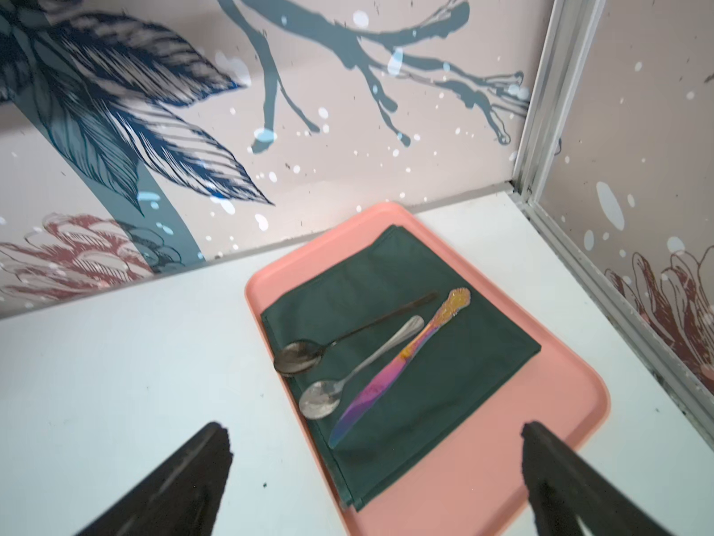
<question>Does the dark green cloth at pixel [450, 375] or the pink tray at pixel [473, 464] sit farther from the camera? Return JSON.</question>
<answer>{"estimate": "dark green cloth"}</answer>
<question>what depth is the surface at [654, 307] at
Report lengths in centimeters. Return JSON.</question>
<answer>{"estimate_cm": 35.5}</answer>
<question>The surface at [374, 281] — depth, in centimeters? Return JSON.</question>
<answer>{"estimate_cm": 40.7}</answer>
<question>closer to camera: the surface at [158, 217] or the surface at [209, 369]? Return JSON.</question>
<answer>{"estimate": "surface at [209, 369]"}</answer>
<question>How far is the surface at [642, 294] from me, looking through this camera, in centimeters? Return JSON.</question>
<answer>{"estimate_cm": 36.8}</answer>
